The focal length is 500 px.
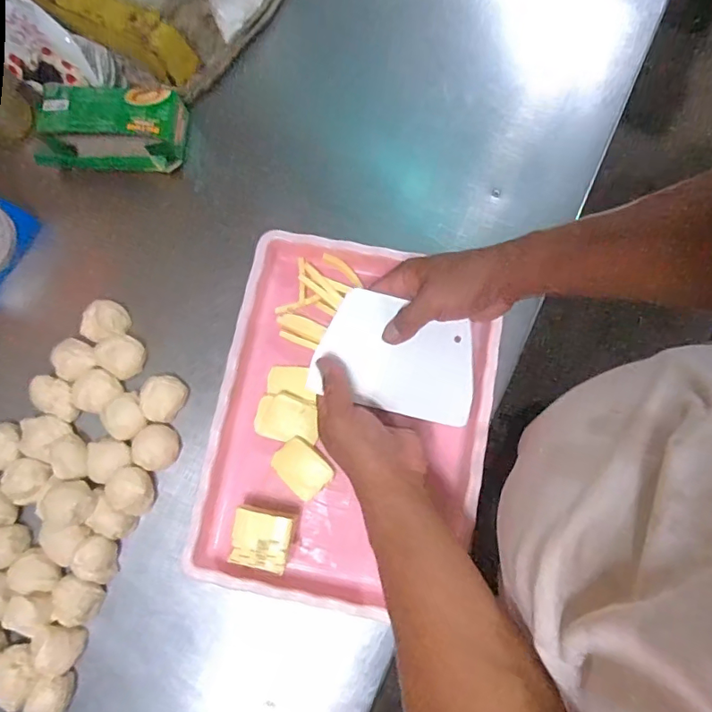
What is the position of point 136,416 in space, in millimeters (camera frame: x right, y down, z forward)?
(-233, 64, 532)

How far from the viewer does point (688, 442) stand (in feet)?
0.81

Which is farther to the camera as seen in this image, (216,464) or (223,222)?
(223,222)

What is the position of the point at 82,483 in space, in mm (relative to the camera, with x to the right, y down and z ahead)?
(-280, 131, 513)

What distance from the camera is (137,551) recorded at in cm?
52.6

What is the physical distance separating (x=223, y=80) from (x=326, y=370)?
0.45 m

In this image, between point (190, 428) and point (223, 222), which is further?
point (223, 222)

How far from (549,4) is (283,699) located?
92.3 cm

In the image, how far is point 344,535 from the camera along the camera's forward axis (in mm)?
521

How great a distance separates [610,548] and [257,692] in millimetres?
407

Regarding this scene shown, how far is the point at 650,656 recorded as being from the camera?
197 mm

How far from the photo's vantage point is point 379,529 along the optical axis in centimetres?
36.6

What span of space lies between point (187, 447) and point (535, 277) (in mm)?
393

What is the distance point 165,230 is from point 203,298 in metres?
0.09

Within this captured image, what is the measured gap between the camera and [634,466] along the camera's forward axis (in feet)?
0.90

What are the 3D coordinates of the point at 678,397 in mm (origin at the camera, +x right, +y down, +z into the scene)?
(182, 24, 283)

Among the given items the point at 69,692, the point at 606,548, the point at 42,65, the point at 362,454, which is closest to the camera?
the point at 606,548

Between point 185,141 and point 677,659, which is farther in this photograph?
point 185,141

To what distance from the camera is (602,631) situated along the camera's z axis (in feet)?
0.78

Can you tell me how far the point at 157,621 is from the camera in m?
0.51

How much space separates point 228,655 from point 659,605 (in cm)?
43.6

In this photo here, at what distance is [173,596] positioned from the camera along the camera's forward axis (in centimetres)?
51.2

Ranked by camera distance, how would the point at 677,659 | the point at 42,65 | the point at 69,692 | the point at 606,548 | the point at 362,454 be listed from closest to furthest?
the point at 677,659, the point at 606,548, the point at 362,454, the point at 69,692, the point at 42,65
